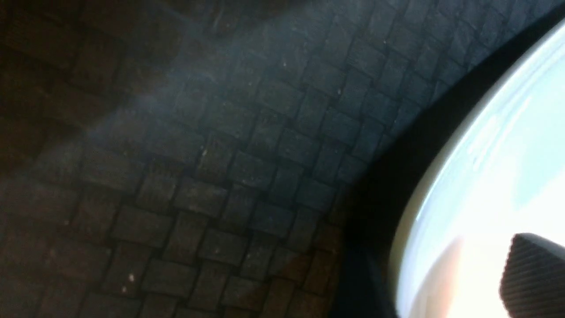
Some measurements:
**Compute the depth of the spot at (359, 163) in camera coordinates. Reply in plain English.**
In this image, the depth of the spot at (359, 163) is roughly 0.118 m.

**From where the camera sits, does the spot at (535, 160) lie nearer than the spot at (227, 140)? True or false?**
False.

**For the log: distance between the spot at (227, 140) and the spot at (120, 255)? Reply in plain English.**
Going straight from the spot at (227, 140) to the spot at (120, 255) covers 0.036 m.

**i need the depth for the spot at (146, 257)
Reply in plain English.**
By my estimate, the spot at (146, 257) is 0.095 m from the camera.

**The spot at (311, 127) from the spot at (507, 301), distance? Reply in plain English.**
In the real scene, the spot at (311, 127) and the spot at (507, 301) are separated by 0.073 m, point to point.

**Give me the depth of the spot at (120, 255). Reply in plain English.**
Measured from the camera, the spot at (120, 255) is 0.092 m away.

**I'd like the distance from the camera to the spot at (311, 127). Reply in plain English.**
The image puts the spot at (311, 127) at a depth of 0.109 m.

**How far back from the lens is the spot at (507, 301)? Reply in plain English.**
Looking through the camera, the spot at (507, 301) is about 0.111 m away.

